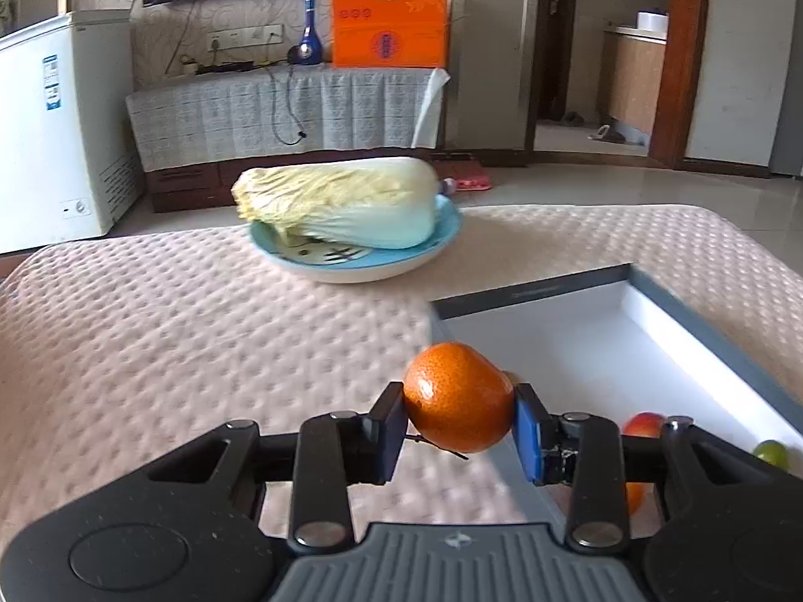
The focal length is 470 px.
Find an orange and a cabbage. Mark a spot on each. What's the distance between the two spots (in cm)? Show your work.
Orange: at (458, 396), depth ≈ 13.2 cm
Cabbage: at (342, 201), depth ≈ 39.9 cm
Gap in the image plane ≈ 14.7 cm
Depth gap = 39.9 - 13.2 = 26.7 cm
Distance = √(gap in the image plane² + depth gap²) = √(14.7² + 26.7²) = 30.5 cm
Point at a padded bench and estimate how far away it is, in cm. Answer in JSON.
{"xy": [146, 344], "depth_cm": 30.5}
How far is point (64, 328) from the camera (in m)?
0.302
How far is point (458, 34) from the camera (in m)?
1.864
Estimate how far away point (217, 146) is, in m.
1.538
